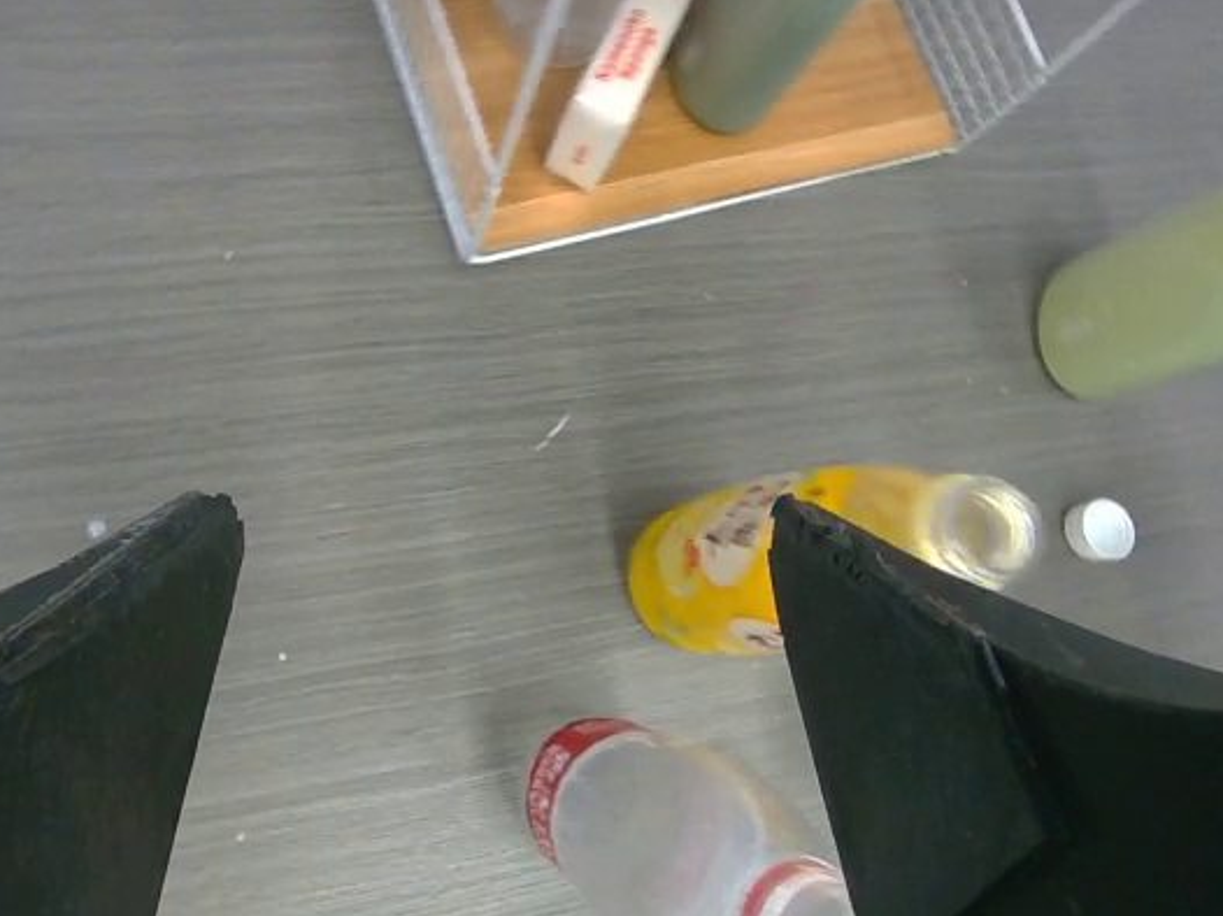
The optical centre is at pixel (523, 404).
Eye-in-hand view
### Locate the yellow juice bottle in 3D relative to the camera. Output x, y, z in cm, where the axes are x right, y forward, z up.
6.6, 34.5, -6.0

